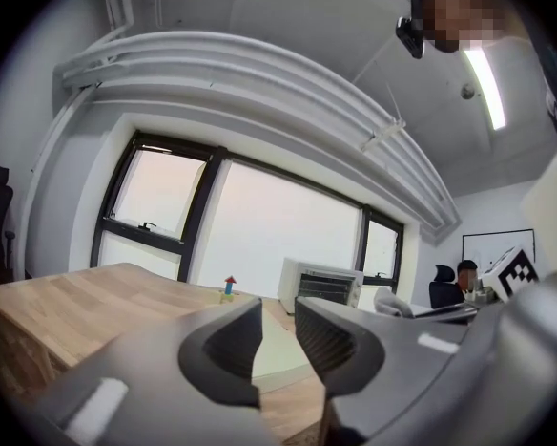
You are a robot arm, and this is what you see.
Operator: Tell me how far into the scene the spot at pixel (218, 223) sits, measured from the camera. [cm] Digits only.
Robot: 114.0
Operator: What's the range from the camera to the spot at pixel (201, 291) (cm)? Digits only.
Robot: 64.7
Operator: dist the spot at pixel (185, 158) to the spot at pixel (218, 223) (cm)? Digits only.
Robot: 67.0
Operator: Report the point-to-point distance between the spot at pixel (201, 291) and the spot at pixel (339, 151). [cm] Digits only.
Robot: 150.9
